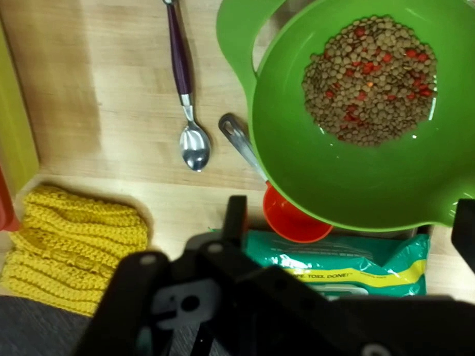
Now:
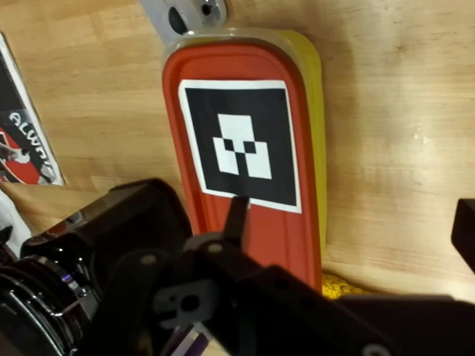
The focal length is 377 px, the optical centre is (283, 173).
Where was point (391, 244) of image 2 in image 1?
[93, 155]
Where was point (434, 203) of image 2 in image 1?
[115, 120]
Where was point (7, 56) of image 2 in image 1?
out of view
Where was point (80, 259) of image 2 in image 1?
out of view
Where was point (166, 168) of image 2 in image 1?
out of view
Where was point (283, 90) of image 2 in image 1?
out of view
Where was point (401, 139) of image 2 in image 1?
[78, 65]
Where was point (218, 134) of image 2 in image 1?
out of view
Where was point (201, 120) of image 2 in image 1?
out of view
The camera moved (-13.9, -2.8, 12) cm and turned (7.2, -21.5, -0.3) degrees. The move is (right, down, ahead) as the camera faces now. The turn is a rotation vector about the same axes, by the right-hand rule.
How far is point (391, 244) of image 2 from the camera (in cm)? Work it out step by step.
Match in image 1: (93, 155)
Lens distortion: small
With the camera's turn undone = (93, 155) rotated by (-7.2, 21.5, 0.3) degrees = (248, 202)
Parallax in x = 248 - 391 = -143 px
Pixels from centre = 248 - 283 = -35 px
Depth = (focal length × move right - pixels from centre × move ahead) / parallax = (377 × (-13.9) - (-35) × 12) / (-143) = (-5240.3 - (-420)) / (-143) = -4820.3 / (-143) = 33.7 cm
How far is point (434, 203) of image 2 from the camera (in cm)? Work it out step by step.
Match in image 1: (115, 120)
Lens distortion: small
With the camera's turn undone = (115, 120) rotated by (-7.2, 21.5, 0.3) degrees = (267, 170)
Parallax in x = 267 - 434 = -167 px
Pixels from centre = 267 - 283 = -16 px
Depth = (focal length × move right - pixels from centre × move ahead) / parallax = (377 × (-13.9) - (-16) × 12) / (-167) = (-5240.3 - (-192)) / (-167) = -5048.3 / (-167) = 30.2 cm
